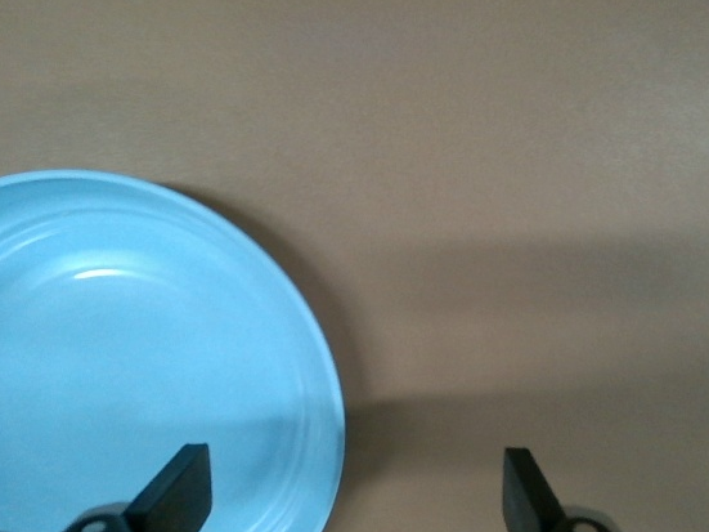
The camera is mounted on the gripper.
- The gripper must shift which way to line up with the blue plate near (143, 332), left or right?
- Left.
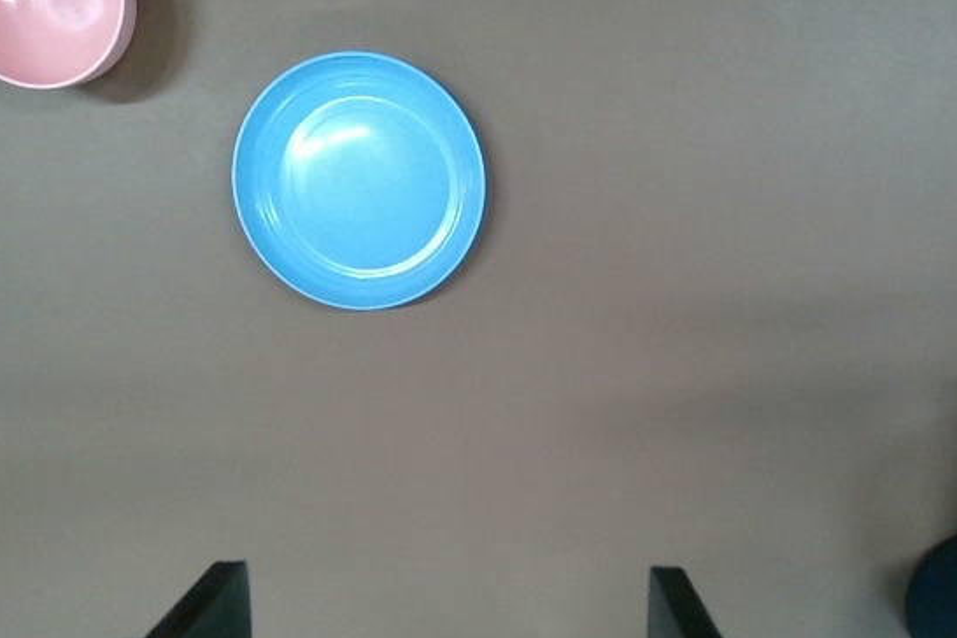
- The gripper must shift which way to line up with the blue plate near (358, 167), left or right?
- Left.
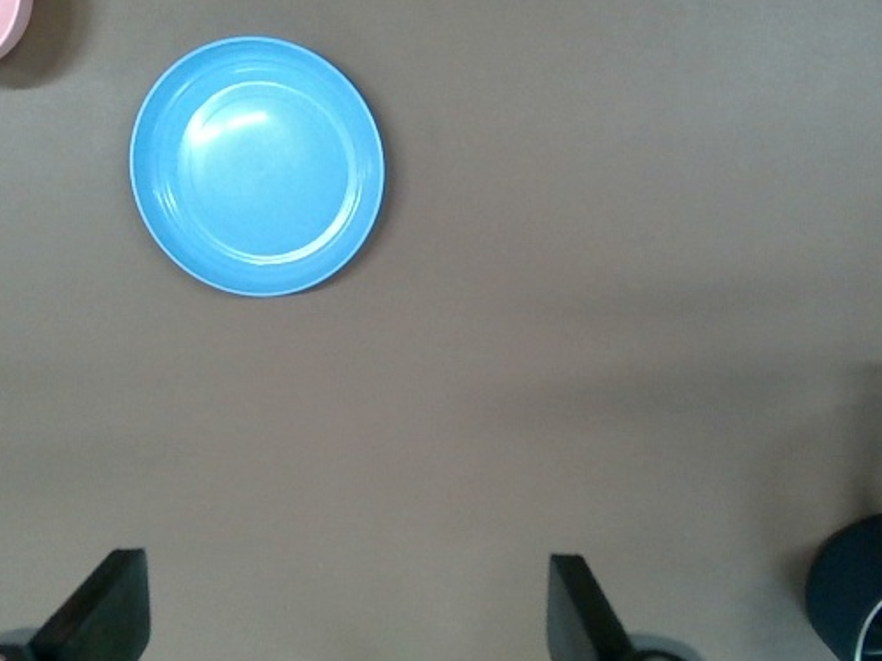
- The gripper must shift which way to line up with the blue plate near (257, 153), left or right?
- Left.
